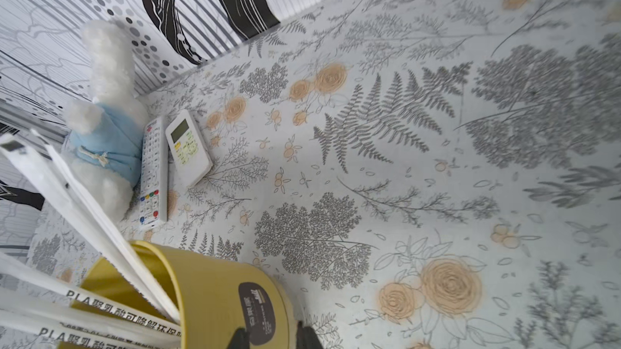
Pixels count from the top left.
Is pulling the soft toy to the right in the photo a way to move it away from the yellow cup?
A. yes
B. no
B
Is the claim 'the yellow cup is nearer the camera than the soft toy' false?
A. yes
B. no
B
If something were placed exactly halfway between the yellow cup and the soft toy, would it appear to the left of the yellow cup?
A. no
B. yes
B
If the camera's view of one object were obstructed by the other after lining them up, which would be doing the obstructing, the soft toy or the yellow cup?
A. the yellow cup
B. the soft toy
A
